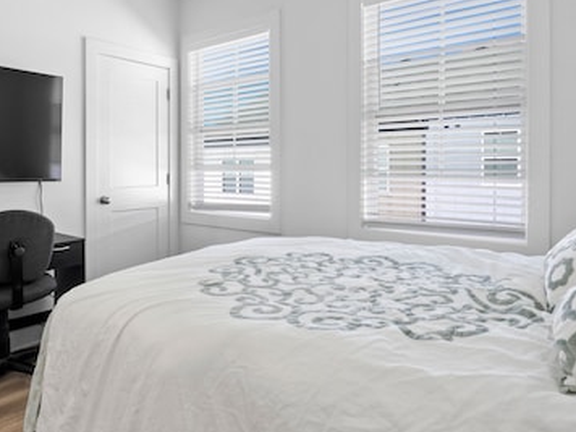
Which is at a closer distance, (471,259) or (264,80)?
(471,259)

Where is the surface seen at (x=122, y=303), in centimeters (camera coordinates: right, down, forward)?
(-50, 26, 135)

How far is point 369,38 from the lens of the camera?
2.95 metres

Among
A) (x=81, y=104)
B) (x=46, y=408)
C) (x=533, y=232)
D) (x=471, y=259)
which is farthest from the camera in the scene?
(x=81, y=104)

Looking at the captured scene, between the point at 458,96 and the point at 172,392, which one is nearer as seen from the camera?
the point at 172,392

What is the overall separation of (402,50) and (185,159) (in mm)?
2036

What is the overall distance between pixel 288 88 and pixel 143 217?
1.59 meters

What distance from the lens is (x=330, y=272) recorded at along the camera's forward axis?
1797 millimetres

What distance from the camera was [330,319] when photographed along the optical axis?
48.5 inches

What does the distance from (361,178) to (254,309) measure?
1.92 meters

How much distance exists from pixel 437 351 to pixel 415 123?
2.06m

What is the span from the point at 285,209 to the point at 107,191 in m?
1.37

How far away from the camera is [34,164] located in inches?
112

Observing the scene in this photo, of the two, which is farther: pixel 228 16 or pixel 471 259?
pixel 228 16

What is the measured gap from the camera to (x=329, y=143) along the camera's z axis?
10.4 feet

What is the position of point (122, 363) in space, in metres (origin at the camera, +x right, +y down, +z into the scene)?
(-0.45, 0.39, 1.22)

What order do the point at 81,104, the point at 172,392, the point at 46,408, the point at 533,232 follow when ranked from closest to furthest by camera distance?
the point at 172,392
the point at 46,408
the point at 533,232
the point at 81,104

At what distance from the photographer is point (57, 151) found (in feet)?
9.80

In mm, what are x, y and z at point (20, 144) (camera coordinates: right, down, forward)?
(-1739, -459, 2758)

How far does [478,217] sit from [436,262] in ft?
2.92

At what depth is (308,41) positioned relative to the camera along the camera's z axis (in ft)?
10.4

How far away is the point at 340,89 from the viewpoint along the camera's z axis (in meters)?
3.07

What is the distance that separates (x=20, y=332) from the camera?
3.01 m
